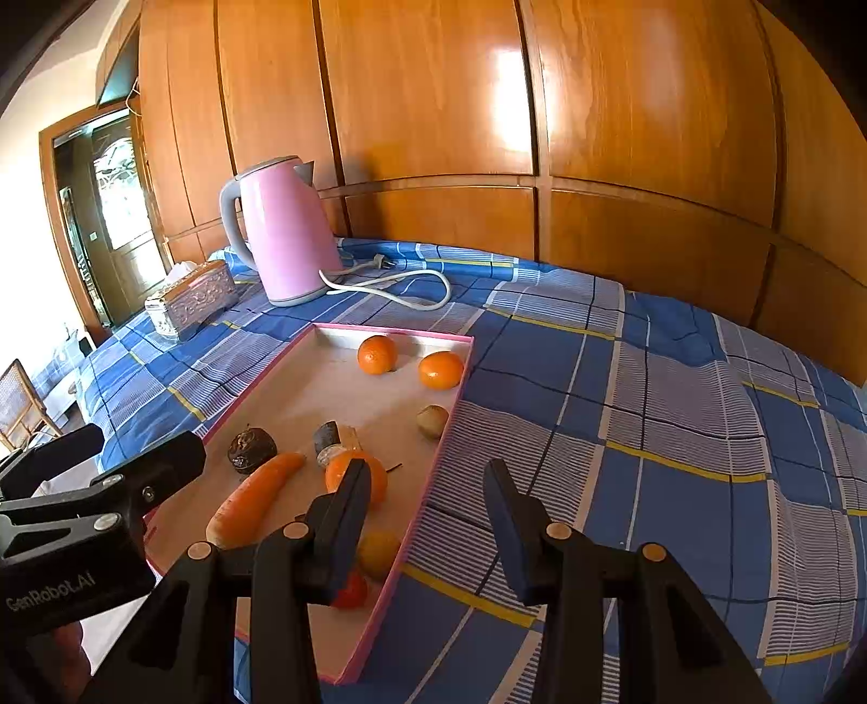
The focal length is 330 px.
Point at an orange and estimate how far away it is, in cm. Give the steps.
Pixel: (440, 370)
Edge pixels: (418, 370), (463, 370)
Span in pixels = 463 - 418 = 45 px
Actual span ≈ 3.9 cm
Depth = focal length · actual span / span in pixels = 330 · 3.9 / 45 = 28.6 cm
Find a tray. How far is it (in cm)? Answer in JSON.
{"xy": [314, 384], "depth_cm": 32.6}
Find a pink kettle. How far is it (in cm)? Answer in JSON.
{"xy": [290, 235], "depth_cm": 45.2}
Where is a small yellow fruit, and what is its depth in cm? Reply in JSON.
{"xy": [377, 546], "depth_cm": 17.0}
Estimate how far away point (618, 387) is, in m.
0.288
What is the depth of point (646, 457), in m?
0.221
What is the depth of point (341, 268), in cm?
54.7
